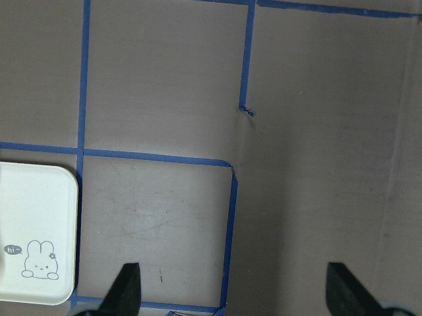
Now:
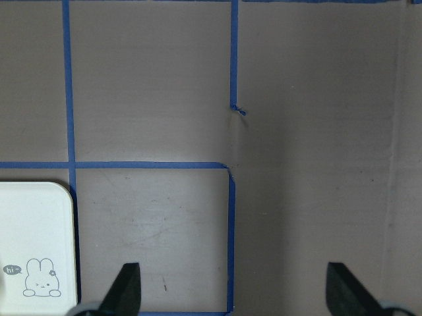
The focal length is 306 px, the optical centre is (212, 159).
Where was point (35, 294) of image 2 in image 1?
[33, 275]
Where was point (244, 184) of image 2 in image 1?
[247, 184]
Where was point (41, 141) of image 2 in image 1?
[52, 126]
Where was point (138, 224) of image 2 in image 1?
[140, 215]
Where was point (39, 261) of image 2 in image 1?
[40, 243]
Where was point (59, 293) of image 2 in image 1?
[56, 276]
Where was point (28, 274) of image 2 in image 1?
[28, 255]
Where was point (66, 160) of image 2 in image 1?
[75, 146]
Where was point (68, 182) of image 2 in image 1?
[75, 167]
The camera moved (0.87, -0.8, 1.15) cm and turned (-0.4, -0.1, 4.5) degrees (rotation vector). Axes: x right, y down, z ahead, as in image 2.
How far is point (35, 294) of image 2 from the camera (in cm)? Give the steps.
Match in image 1: (33, 275)
Lens distortion: small
Corrected for the turn = (33, 275) rotated by (0.4, 0.1, -4.5) degrees = (44, 286)
Parallax in x = 44 - 35 = 9 px, too small to triangulate
Depth: about 47.9 cm
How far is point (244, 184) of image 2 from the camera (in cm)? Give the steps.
Match in image 1: (247, 184)
Lens distortion: small
Corrected for the turn = (247, 184) rotated by (0.4, 0.1, -4.5) degrees = (249, 179)
Parallax in x = 249 - 244 = 5 px, too small to triangulate
Depth: about 46.4 cm
